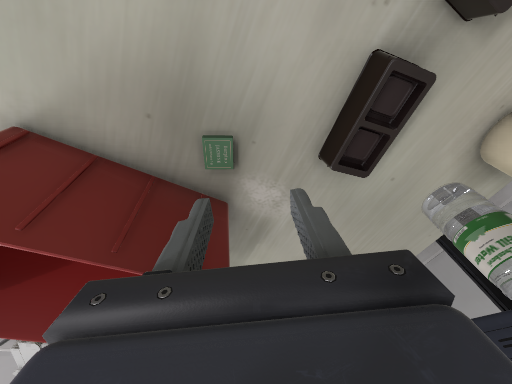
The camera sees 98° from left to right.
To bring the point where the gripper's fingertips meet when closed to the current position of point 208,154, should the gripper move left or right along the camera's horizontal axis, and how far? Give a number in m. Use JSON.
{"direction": "left", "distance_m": 0.048}

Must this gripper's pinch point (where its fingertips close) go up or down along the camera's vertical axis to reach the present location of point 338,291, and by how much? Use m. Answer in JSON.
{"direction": "down", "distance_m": 0.018}

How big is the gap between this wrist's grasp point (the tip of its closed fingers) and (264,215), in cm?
15.0

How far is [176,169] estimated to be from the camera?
0.257m

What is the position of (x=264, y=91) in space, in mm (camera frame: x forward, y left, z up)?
(214, -8, 97)

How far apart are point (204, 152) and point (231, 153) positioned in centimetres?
2.9

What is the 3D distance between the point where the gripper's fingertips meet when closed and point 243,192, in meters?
0.121

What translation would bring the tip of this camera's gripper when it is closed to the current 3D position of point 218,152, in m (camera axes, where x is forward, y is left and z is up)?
(0.077, 0.037, 0.053)

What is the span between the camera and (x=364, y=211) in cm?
32.2

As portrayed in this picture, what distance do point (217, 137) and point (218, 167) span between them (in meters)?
0.035

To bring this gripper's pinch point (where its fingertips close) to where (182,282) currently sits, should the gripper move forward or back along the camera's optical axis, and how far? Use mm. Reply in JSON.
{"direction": "back", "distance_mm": 92}

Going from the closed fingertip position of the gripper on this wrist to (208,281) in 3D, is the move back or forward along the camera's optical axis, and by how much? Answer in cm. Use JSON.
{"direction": "back", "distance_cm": 9.3}

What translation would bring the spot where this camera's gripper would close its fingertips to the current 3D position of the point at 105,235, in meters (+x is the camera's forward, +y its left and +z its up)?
(0.011, 0.114, -0.024)

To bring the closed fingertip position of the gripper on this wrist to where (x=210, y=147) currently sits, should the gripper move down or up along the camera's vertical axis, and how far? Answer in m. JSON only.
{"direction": "up", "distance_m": 0.057}

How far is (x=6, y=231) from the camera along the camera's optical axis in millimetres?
144

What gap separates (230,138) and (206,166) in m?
0.043

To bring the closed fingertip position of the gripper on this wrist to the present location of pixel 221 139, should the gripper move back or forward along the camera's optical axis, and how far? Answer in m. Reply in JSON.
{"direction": "forward", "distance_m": 0.068}

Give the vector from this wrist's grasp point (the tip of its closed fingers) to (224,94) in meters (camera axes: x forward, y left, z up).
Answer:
(0.049, 0.027, 0.103)

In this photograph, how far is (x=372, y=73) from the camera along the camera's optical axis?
7.72 inches

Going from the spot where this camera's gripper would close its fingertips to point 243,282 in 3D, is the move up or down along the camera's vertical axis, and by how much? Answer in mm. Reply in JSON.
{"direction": "down", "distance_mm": 18}
